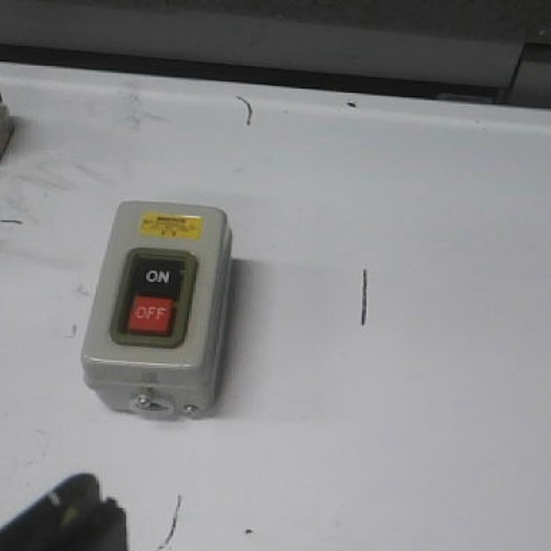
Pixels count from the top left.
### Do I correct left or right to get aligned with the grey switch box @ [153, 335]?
left

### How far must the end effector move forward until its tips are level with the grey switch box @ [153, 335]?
about 195 mm

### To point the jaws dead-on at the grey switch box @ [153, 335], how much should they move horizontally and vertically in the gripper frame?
84 mm left, 43 mm down

